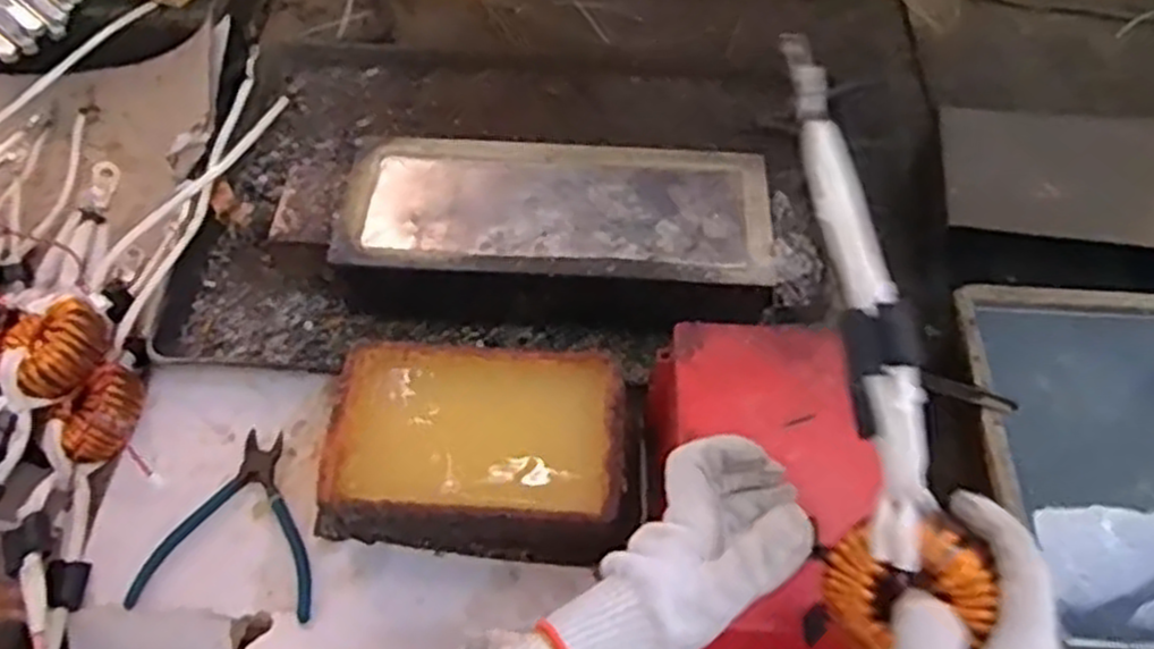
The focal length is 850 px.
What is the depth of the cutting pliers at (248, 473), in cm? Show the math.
Opposite edges: (281, 434), (124, 607)
Real span across the view: about 16.7 cm
Span in the image = sqrt((281 - 124)^2 + (607 - 434)^2) = 234 px
Depth = focal length * real span / span in the image = 850 * 16.7 / 234 = 60.7 cm
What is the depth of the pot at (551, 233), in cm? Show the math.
Opposite edges: (333, 224), (772, 241)
Real span across the view: about 36.3 cm
Span in the image = sqrt((772 - 333)^2 + (241 - 224)^2) = 439 px
Depth = focal length * real span / span in the image = 850 * 36.3 / 439 = 70.3 cm
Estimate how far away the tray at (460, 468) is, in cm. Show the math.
Opposite edges: (320, 456), (647, 472)
Real span across the view: about 23.6 cm
Span in the image = sqrt((647 - 320)^2 + (472 - 456)^2) = 327 px
Depth = focal length * real span / span in the image = 850 * 23.6 / 327 = 61.3 cm
